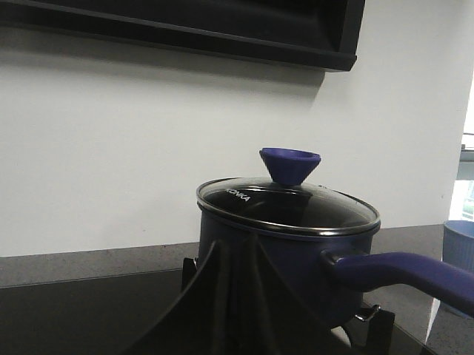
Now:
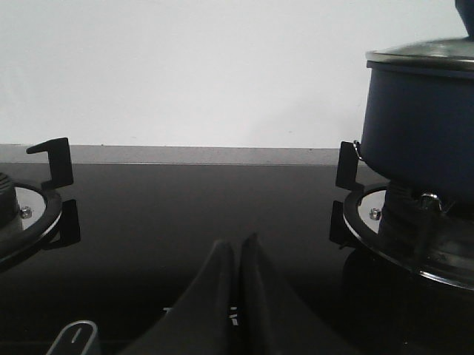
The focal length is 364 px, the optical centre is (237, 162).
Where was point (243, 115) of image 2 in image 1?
[93, 218]
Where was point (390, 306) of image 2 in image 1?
out of view
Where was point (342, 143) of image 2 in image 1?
[185, 258]
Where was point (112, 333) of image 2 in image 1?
out of view
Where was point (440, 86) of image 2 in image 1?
[246, 237]
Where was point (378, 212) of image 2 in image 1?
hidden
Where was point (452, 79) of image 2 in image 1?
[253, 233]
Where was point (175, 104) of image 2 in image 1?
[13, 211]
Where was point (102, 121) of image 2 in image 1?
out of view
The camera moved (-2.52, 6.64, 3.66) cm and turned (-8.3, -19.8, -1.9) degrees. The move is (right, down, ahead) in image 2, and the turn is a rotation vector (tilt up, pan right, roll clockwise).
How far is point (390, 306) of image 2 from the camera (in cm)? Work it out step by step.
In image 1: out of view, so can't triangulate
Depth by eye ≈ 24.1 cm
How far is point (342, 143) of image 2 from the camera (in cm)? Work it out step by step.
In image 1: (185, 258)
Lens distortion: small
With the camera's turn undone = (185, 258) rotated by (8.3, 19.8, 1.9) degrees = (310, 204)
Shift in y = 204 - 143 = 61 px
Pixels from centre = 204 - 162 = 42 px
Depth = (focal length × move down - pixels from centre × move ahead) / shift = (364 × 6.64 - 42 × 3.66) / 61 = (2416.96 - 153.72) / 61 = 2263.24 / 61 = 37.1 cm
